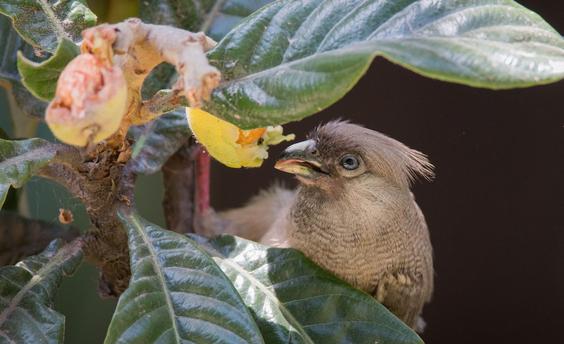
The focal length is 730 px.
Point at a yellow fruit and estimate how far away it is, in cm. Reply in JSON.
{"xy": [233, 139], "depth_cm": 26.2}
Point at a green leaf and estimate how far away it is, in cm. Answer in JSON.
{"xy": [176, 293], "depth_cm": 24.4}
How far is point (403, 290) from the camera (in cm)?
33.4
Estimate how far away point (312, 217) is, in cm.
34.3
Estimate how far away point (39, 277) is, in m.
0.261
